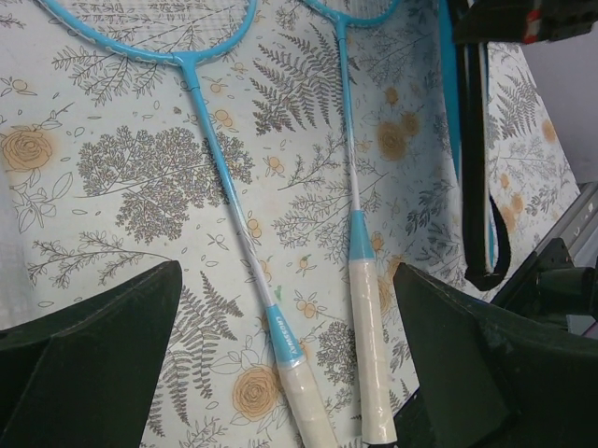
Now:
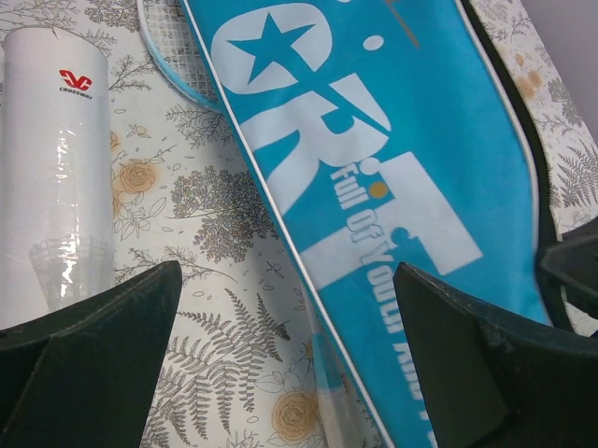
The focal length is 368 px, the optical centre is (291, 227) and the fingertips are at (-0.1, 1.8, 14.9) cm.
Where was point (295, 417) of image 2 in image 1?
[257, 393]
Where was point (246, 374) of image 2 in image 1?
[199, 361]
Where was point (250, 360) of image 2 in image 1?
[202, 345]
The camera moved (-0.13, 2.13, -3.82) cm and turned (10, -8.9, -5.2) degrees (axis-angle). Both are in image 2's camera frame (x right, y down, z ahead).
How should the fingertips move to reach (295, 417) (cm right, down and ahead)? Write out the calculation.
In image 1: (257, 393)
Lens distortion: small
Corrected for the turn = (257, 393) rotated by (-10, 8.9, 5.2) degrees = (294, 475)
Shift in y = 475 - 417 = 58 px
Pixels from centre = 475 - 227 = 248 px
Depth = (focal length * move down - pixels from centre * move ahead) / shift = (368 * 2.13 - 248 * (-3.82)) / 58 = (783.84 - (-947.36)) / 58 = 1731.2 / 58 = 29.8 cm
Right of the camera: about 0.3 cm
Down from the camera: about 15.6 cm
Offset = (right, down, depth) - fingertips = (0.3, 15.6, 29.8) - (-0.1, 1.8, 14.9) = (0.4, 13.8, 14.9) cm
Between the fingers? no
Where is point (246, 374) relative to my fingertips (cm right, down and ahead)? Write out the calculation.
In image 1: (199, 361)
Lens distortion: small
Corrected for the turn = (199, 361) rotated by (-10, 8.9, 5.2) degrees = (238, 427)
Shift in y = 427 - 374 = 53 px
Pixels from centre = 427 - 227 = 200 px
Depth = (focal length * move down - pixels from centre * move ahead) / shift = (368 * 2.13 - 200 * (-3.82)) / 53 = (783.84 - (-764)) / 53 = 1547.84 / 53 = 29.2 cm
Right of the camera = (x - centre x) * depth / focal length = (246 - 291) * 29.2 / 368 = -3.6 cm
Down from the camera = (y - centre y) * depth / focal length = (374 - 227) * 29.2 / 368 = 11.7 cm
Offset = (right, down, depth) - fingertips = (-3.6, 11.7, 29.2) - (-0.1, 1.8, 14.9) = (-3.5, 9.9, 14.3) cm
Between the fingers? no
